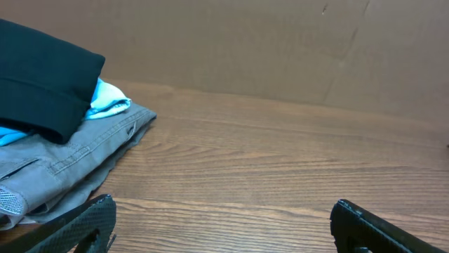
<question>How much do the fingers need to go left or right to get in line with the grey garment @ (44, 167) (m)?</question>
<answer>Left by 0.171 m.</answer>
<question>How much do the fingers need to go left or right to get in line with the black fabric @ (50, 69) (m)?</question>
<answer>Left by 0.219 m.</answer>
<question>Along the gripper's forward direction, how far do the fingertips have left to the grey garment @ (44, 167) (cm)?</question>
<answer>10.4 cm.</answer>
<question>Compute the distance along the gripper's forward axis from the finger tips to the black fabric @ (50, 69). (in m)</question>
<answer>0.215 m.</answer>
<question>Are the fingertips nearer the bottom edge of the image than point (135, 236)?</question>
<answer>No.</answer>
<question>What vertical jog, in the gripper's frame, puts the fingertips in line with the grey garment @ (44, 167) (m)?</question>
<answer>Down by 0.056 m.</answer>
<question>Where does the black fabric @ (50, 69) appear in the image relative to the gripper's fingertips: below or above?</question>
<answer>Above.</answer>
